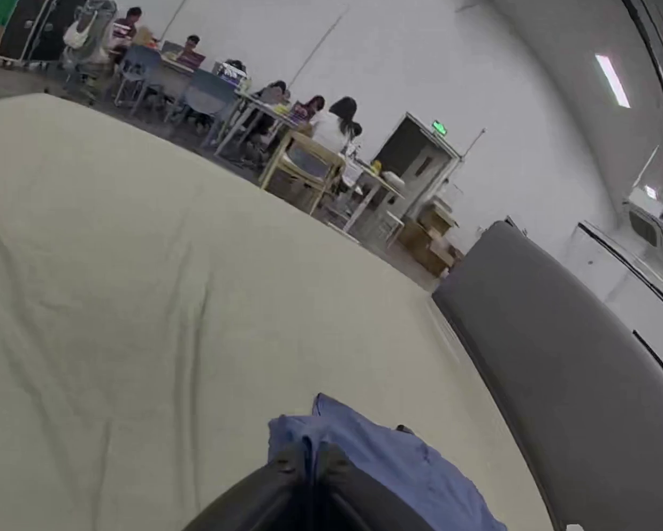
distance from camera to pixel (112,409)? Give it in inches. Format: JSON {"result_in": 8.9}
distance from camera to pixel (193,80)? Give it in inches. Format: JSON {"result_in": 90.0}
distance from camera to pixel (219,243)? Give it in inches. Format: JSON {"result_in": 24.3}
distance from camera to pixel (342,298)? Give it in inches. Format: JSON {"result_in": 30.2}
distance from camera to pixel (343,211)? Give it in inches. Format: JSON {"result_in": 170.6}
